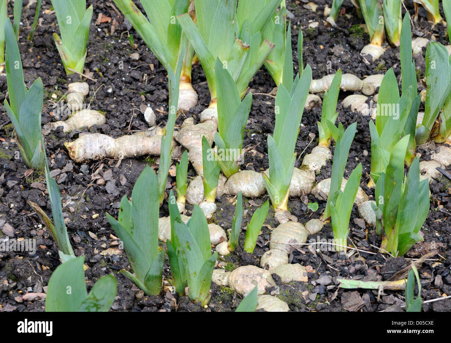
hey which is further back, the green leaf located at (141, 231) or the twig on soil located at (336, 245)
the twig on soil
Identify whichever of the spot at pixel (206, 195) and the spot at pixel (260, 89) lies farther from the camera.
the spot at pixel (260, 89)
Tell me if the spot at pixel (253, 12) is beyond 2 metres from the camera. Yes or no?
no
